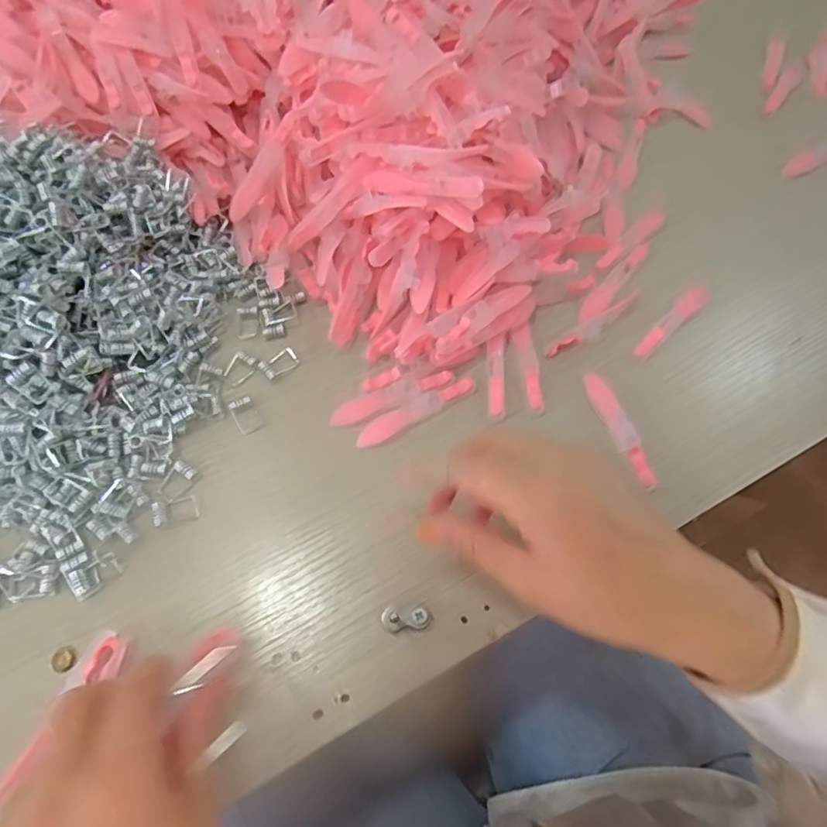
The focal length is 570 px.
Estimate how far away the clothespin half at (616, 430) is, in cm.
33.8
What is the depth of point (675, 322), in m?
0.369
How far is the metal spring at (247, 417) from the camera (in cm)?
33.9
